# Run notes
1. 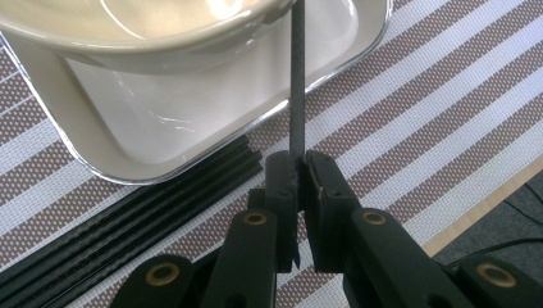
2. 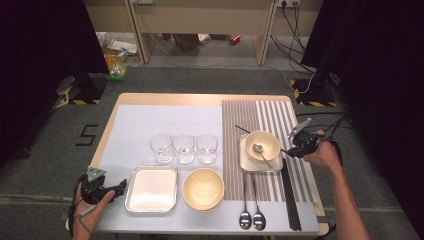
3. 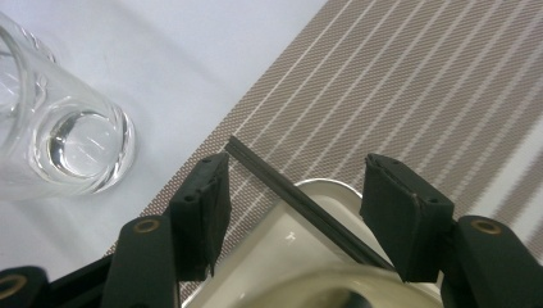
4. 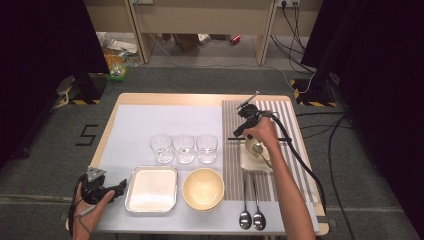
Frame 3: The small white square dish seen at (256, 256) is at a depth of 7 inches.
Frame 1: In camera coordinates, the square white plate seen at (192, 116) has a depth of 5 inches.
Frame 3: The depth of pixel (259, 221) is 7 inches.
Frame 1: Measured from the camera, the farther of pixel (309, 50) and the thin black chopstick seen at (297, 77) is pixel (309, 50).
